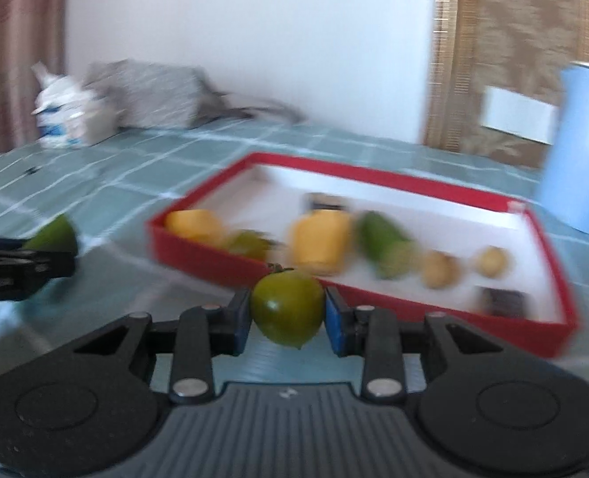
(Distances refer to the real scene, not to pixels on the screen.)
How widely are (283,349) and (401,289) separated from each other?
0.103 metres

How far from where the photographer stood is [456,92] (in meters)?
0.582

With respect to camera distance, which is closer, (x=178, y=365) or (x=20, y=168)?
(x=178, y=365)

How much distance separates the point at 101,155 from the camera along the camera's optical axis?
0.449 metres

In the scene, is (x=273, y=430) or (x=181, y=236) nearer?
(x=273, y=430)

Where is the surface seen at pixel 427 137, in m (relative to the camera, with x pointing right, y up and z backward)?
(0.287, 0.212, -0.647)

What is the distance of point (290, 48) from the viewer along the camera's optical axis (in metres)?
0.726

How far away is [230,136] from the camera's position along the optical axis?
545 millimetres

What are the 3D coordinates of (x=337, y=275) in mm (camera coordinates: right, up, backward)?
(32, -28, -246)

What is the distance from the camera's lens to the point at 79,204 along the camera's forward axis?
0.315 meters

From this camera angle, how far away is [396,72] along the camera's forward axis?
2.245 feet

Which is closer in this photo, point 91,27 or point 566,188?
point 566,188

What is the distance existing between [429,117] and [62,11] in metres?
1.321

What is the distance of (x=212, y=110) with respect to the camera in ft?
2.027

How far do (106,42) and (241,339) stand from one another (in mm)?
1192

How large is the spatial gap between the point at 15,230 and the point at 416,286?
1.286 feet

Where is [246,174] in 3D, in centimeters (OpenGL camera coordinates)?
(-5.5, 7.3, -36.9)

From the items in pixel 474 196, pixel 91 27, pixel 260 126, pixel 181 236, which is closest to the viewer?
pixel 181 236

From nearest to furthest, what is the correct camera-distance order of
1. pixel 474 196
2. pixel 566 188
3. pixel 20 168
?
pixel 474 196, pixel 566 188, pixel 20 168

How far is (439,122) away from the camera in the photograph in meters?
0.623

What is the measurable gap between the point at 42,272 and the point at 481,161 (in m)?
0.668

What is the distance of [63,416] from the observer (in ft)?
0.138

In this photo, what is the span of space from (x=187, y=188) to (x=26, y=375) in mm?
333
